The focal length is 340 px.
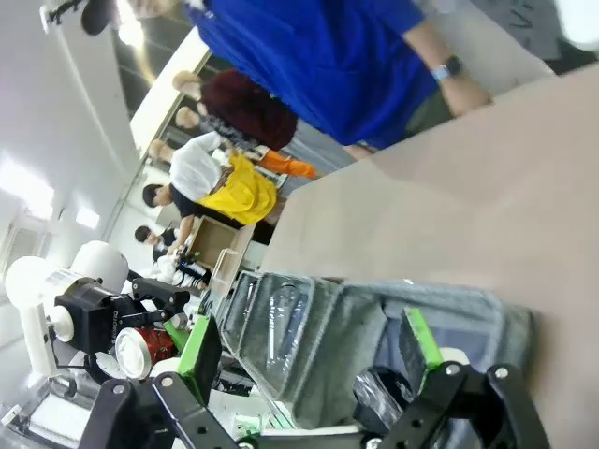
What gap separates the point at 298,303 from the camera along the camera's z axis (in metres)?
0.77

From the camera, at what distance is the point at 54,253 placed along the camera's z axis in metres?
3.14

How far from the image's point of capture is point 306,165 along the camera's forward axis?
315.3 centimetres

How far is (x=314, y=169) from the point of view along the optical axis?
3146 mm

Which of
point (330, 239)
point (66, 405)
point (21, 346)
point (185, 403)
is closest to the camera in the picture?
point (185, 403)

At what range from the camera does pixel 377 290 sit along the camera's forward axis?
0.42 m

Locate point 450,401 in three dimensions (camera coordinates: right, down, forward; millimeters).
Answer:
(47, 52, 88)

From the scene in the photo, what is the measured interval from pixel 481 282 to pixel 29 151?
2936 mm

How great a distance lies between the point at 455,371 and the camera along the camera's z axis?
100 millimetres

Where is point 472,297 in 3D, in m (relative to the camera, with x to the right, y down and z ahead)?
(0.153, 0.058, 0.270)

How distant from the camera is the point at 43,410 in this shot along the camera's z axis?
2.76 meters

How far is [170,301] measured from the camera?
1.038 feet

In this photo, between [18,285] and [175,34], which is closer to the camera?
[18,285]

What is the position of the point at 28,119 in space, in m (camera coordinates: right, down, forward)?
(-1.995, -0.832, 1.808)

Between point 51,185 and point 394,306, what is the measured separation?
10.875 feet

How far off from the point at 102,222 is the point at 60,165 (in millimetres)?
2103

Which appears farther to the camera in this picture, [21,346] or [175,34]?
[175,34]

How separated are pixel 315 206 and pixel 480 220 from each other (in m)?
0.62

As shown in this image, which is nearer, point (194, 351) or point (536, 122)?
point (194, 351)

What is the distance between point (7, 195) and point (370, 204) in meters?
2.69

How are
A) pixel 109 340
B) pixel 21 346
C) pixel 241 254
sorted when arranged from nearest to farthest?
pixel 109 340 → pixel 241 254 → pixel 21 346

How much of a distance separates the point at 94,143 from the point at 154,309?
373.6 centimetres

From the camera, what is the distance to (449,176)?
0.48 m
